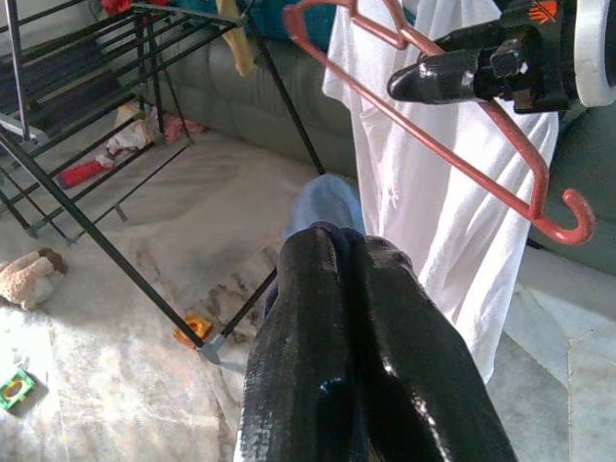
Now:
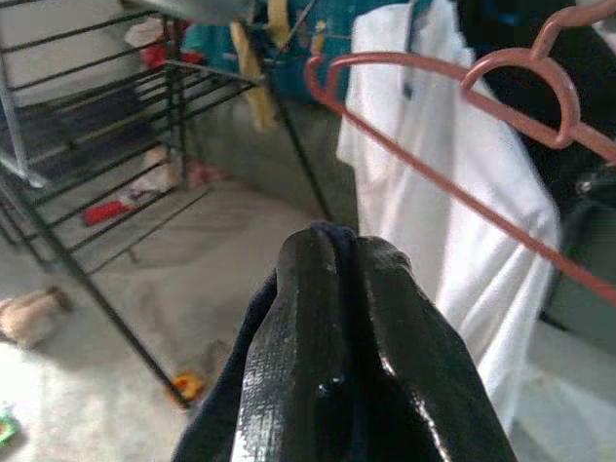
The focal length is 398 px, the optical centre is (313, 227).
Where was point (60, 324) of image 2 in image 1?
[58, 284]
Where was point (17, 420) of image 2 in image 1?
[33, 375]
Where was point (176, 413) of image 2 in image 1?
[190, 353]
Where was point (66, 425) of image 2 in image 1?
[84, 374]
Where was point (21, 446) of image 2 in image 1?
[44, 397]
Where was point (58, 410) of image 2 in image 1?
[74, 362]
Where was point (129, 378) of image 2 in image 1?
[137, 327]
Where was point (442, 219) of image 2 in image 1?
[448, 132]
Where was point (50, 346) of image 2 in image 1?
[51, 306]
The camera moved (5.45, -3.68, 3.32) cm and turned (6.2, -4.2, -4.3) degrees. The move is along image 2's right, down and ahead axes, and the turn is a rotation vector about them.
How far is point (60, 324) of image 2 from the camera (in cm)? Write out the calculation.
In image 1: (58, 284)
Lens distortion: small
Without the rotation = (58, 284) rotated by (-6.2, 4.2, 4.3) degrees = (88, 307)
Shift in x = 88 - 60 = 28 px
Pixels from centre = 88 - 313 = -225 px
Depth = (focal length × move right - pixels from centre × move ahead) / shift = (398 × 5.45 - (-225) × 3.32) / 28 = (2169.1 - (-747)) / 28 = 2916.1 / 28 = 104.1 cm
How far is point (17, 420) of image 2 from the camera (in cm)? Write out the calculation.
In image 1: (33, 375)
Lens distortion: small
Without the rotation = (33, 375) rotated by (-6.2, 4.2, 4.3) degrees = (52, 397)
Shift in x = 52 - 17 = 35 px
Pixels from centre = 52 - 313 = -261 px
Depth = (focal length × move right - pixels from centre × move ahead) / shift = (398 × 5.45 - (-261) × 3.32) / 35 = (2169.1 - (-866.52)) / 35 = 3035.62 / 35 = 86.7 cm
